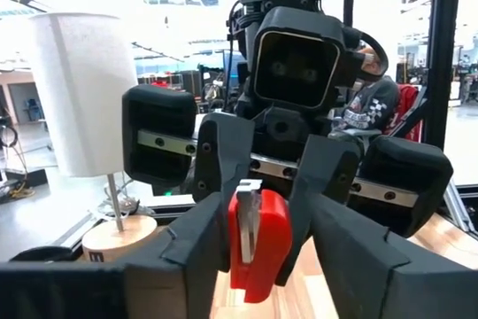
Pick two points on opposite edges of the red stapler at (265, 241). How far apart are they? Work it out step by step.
Actual span ~ 2.1 cm
Endpoints: (230, 241), (291, 241)
Apparent span = 291 - 230 = 61 px
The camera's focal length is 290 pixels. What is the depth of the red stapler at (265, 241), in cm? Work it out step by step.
Distance = focal length * actual span / apparent span = 290 * 2.1 / 61 = 10.0 cm
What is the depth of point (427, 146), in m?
0.168
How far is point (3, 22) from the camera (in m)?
3.868
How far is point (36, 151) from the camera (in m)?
4.576
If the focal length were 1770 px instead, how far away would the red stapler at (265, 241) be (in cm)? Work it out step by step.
Distance = focal length * actual span / apparent span = 1770 * 2.1 / 61 = 60.9 cm
